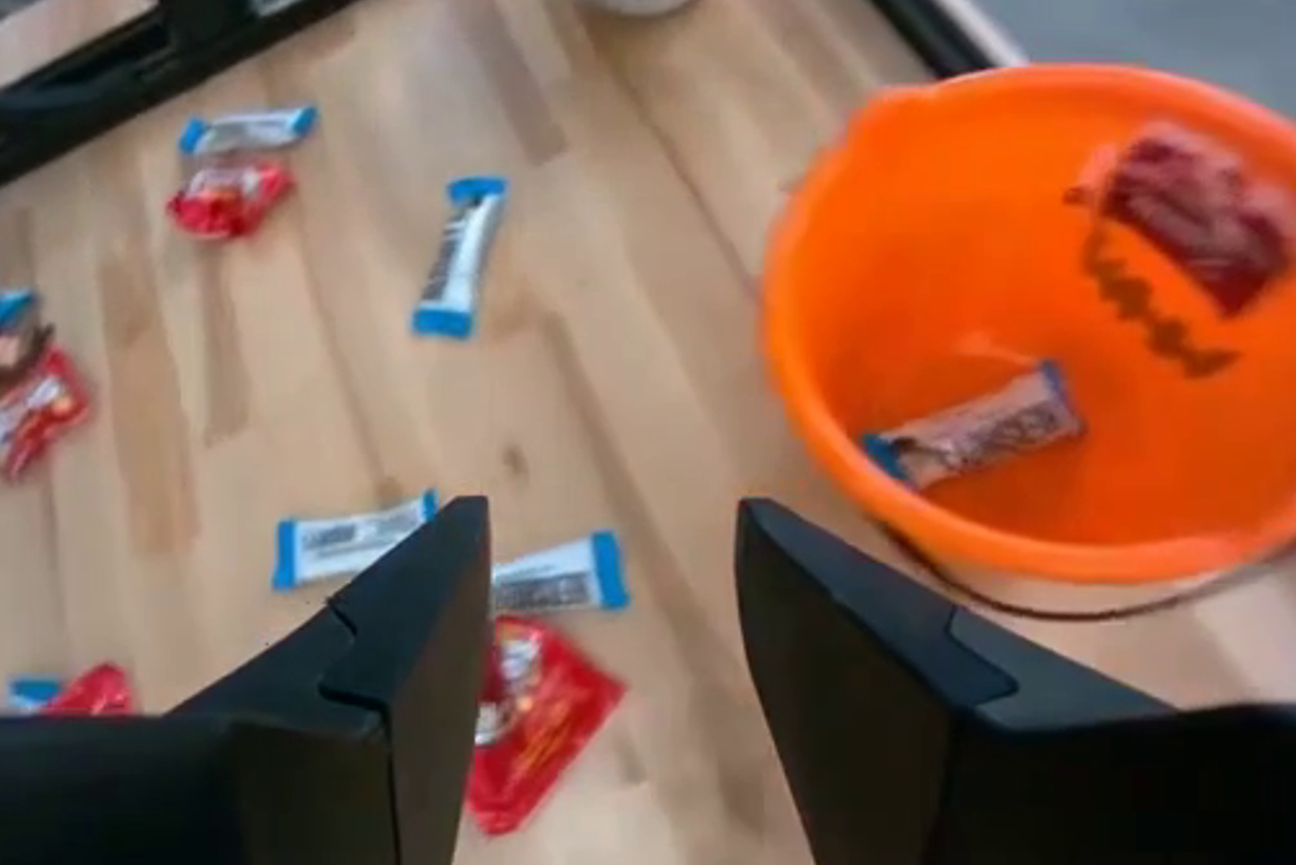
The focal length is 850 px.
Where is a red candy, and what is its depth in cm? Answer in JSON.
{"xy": [223, 205], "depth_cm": 50.8}
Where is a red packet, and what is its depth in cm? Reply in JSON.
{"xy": [548, 695], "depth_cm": 35.1}
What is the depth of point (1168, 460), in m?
0.295
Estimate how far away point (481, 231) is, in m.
0.454
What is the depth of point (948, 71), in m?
0.423
